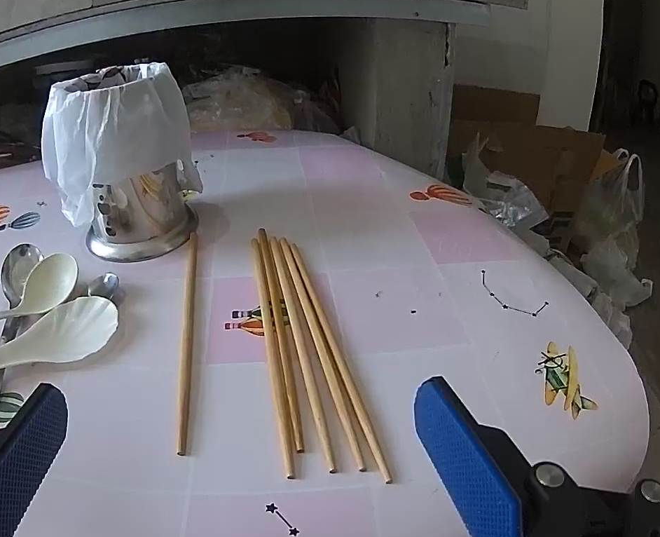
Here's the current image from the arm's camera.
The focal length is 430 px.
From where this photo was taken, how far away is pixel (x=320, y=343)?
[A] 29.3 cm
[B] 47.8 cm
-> A
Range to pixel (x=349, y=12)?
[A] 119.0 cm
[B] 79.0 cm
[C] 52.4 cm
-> C
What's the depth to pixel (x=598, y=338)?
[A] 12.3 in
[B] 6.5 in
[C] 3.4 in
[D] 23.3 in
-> A
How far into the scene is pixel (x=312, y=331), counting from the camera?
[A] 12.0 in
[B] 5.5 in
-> A
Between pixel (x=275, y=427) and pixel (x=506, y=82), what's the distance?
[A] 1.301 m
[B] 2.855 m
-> A
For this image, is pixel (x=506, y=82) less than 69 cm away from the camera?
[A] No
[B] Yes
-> A
